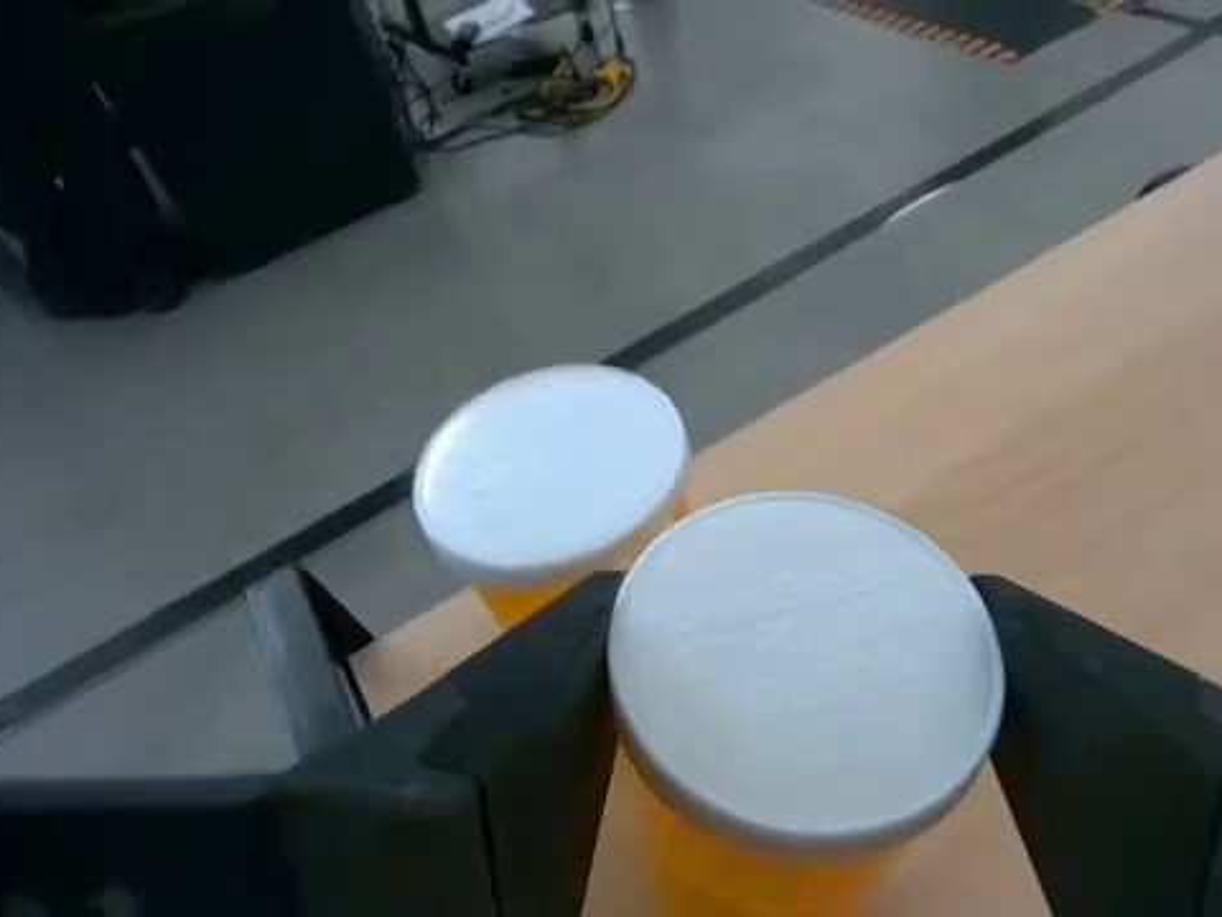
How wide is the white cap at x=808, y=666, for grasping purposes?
Best guess: 4.4 cm.
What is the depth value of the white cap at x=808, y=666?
The white cap at x=808, y=666 sits about 9.1 cm away.
